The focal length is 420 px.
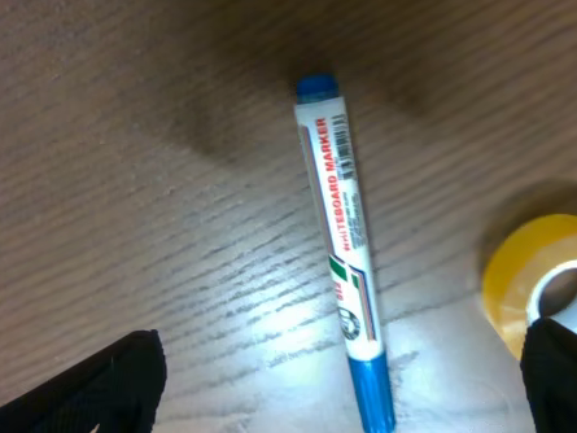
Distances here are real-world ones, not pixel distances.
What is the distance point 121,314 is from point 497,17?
0.564 feet

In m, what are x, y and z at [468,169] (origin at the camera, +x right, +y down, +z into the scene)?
(0.064, -0.017, 0.142)

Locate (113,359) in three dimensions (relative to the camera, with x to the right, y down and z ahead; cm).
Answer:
(-3.0, 2.5, 7.8)

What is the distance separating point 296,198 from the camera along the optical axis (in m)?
0.15

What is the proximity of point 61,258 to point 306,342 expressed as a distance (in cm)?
9.8

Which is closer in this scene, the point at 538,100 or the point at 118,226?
the point at 538,100

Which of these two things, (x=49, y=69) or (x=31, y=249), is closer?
(x=49, y=69)

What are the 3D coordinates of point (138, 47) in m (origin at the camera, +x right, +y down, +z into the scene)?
(-0.048, -0.055, 0.140)

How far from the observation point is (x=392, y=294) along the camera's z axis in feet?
0.52

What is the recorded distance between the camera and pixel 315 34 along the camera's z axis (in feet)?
0.44

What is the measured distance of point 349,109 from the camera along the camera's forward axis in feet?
0.46

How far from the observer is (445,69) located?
0.13 meters

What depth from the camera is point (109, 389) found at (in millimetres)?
76

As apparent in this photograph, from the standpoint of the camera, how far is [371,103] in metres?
0.14

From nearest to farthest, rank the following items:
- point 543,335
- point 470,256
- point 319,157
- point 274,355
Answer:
point 543,335
point 319,157
point 470,256
point 274,355

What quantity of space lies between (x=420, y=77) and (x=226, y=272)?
9.9cm

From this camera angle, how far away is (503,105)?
13.4cm

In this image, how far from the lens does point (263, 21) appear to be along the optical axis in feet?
0.44

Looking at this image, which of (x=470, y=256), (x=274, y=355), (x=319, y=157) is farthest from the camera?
(x=274, y=355)

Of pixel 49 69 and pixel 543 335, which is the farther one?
pixel 49 69

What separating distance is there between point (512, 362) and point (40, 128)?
0.20 meters

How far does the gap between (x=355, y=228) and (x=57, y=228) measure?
0.11 meters

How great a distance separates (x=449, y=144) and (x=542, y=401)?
0.09 metres
